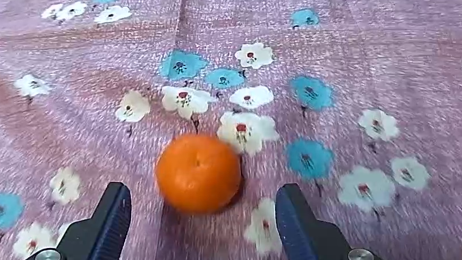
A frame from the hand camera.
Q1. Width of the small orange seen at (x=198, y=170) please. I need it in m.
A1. About 0.034 m.

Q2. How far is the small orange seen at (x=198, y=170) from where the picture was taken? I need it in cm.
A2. I'd say 13.2 cm.

